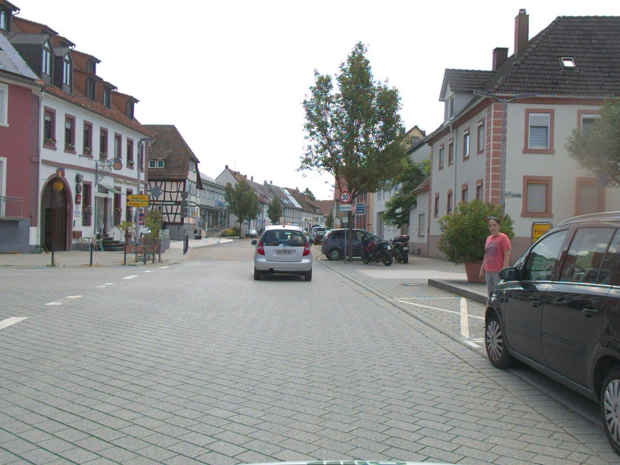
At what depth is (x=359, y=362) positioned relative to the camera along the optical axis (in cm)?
712

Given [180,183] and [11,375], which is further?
[180,183]

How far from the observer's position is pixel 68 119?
34.3m

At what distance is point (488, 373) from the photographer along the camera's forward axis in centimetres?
652

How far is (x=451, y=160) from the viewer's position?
34.8m

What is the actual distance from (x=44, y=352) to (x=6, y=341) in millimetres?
1019

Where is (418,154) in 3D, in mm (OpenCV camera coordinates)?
(8675, -5970, 49910)

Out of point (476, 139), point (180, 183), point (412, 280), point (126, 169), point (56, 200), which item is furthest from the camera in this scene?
point (180, 183)

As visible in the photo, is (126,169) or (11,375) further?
(126,169)

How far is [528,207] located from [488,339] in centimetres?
2137

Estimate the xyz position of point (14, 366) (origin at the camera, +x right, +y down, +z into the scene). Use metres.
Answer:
(-3.17, 1.37, 6.78)

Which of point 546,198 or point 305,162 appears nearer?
point 546,198

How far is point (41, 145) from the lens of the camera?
31.4 meters

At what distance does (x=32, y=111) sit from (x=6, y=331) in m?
24.3

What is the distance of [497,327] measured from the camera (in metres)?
6.89

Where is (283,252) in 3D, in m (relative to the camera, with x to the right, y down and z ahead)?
(-0.75, 0.54, 18.13)

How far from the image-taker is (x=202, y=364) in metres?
7.00

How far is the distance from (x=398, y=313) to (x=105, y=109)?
33570mm

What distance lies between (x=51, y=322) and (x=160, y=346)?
2745mm

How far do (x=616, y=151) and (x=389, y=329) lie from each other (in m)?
5.88

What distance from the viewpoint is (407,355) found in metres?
7.54

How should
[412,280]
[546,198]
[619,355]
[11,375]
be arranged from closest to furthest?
1. [619,355]
2. [11,375]
3. [412,280]
4. [546,198]

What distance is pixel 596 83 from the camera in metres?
27.3
